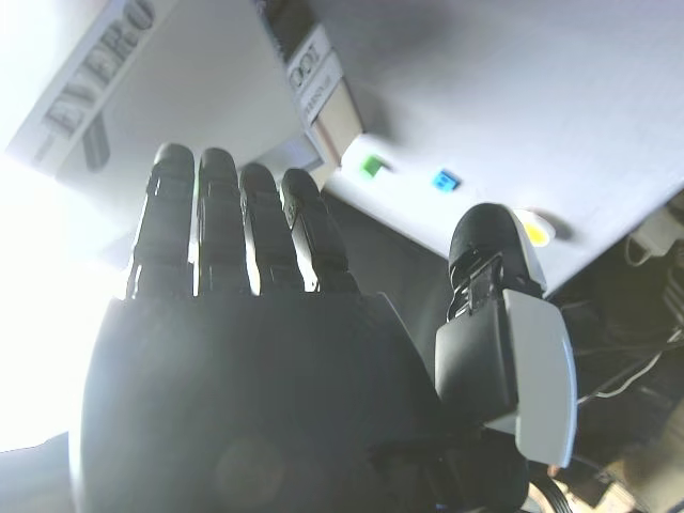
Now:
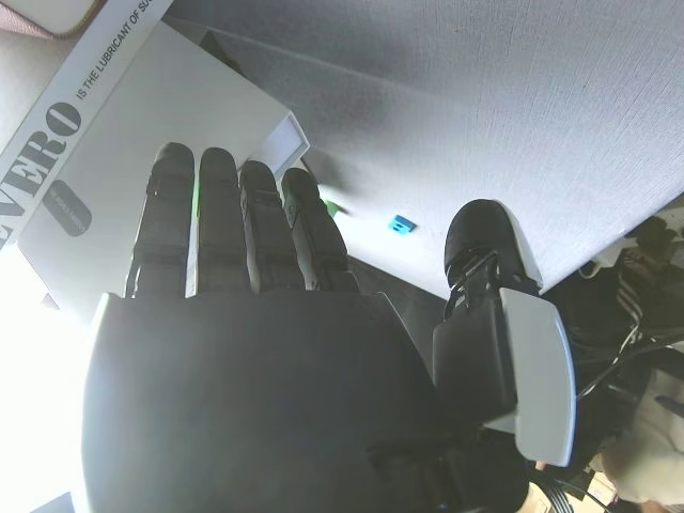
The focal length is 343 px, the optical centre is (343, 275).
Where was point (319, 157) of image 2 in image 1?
[368, 99]
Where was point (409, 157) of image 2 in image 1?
[463, 96]
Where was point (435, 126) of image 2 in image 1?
[494, 55]
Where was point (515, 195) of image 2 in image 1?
[571, 139]
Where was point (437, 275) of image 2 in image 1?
hidden
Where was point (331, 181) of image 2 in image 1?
[379, 128]
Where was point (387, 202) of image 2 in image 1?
[433, 154]
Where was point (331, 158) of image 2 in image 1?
[381, 100]
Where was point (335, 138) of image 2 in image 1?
[388, 75]
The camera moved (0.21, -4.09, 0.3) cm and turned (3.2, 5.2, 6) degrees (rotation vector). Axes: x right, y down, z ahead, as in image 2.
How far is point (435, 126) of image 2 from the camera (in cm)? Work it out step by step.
Same point in image 1: (494, 55)
Lens distortion: too large to triangulate
Depth ≈ 23.6 cm
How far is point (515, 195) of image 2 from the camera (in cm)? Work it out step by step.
Same point in image 1: (571, 139)
Lens distortion: too large to triangulate
Depth ≈ 26.4 cm
